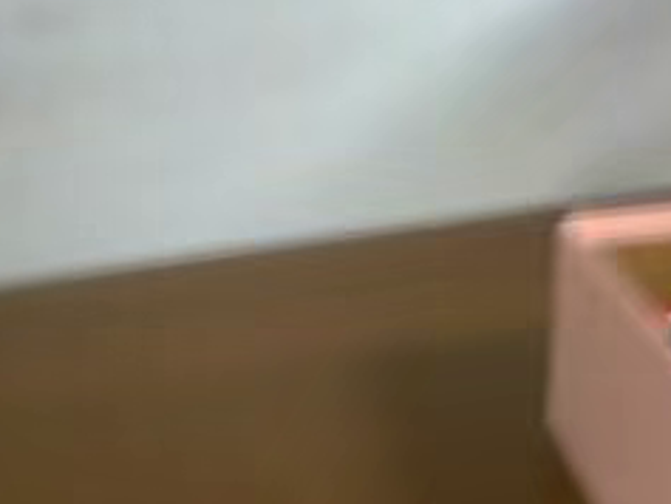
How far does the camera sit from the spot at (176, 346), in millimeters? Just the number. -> 524
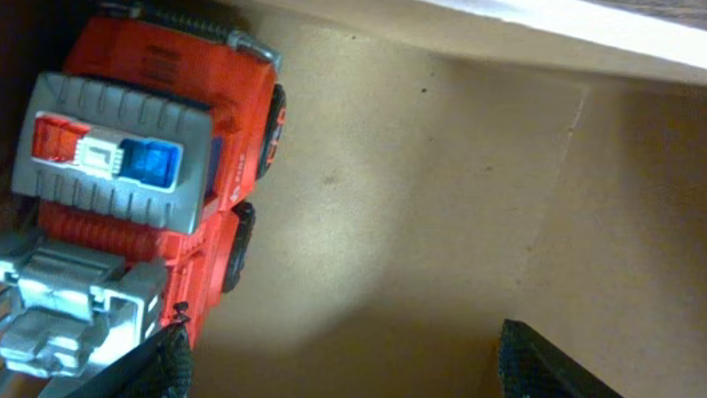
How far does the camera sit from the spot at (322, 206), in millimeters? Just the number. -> 171
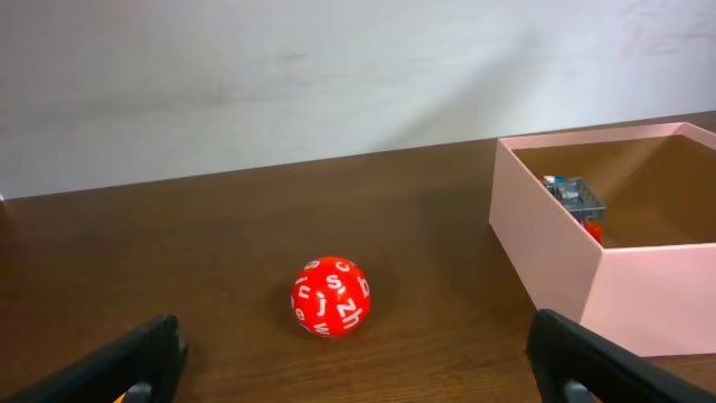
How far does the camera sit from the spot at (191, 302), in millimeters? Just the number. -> 356
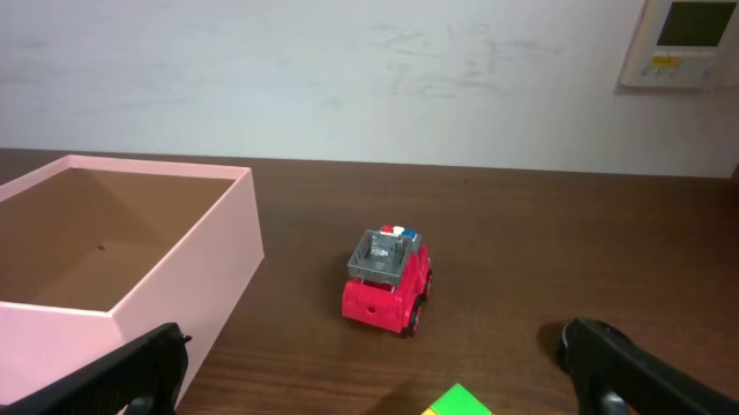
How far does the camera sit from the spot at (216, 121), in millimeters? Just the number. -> 622
